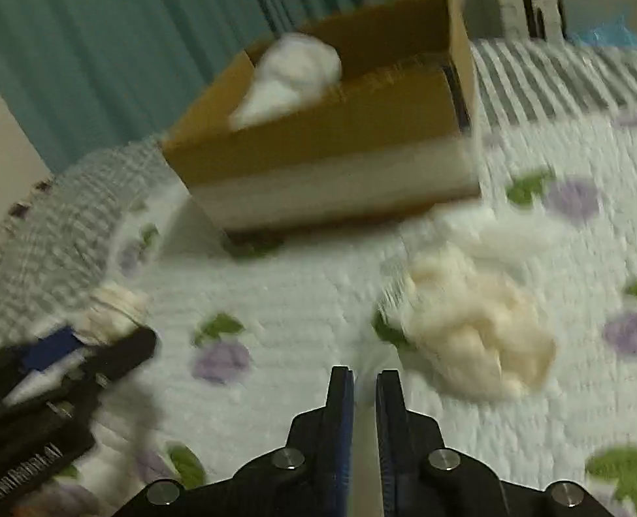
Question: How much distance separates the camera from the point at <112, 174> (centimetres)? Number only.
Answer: 62.3

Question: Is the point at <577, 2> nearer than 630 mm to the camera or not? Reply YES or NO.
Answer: NO

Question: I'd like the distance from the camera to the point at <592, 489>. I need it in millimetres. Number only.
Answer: 125

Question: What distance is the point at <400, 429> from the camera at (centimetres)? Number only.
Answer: 9.0

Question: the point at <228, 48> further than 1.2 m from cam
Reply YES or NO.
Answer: YES

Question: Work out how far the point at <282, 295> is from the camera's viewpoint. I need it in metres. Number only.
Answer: 0.288

